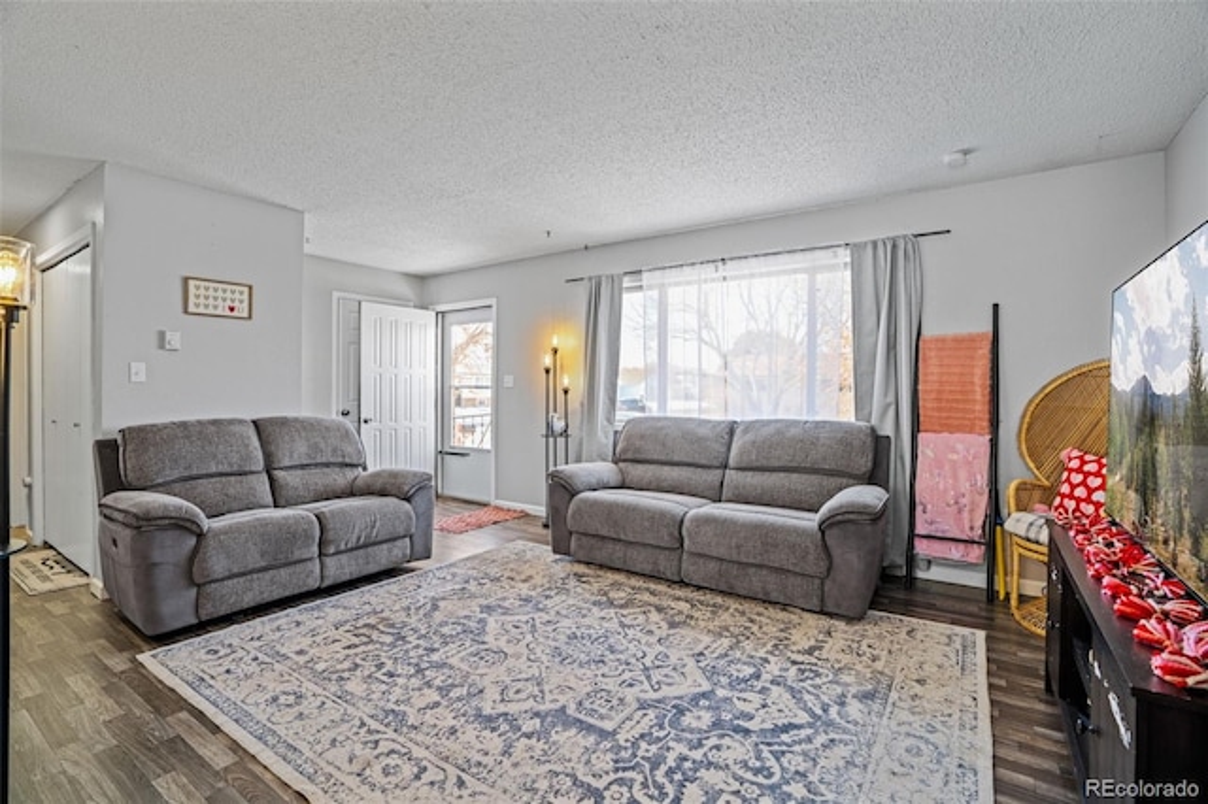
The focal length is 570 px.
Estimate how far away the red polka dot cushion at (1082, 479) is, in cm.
300.8
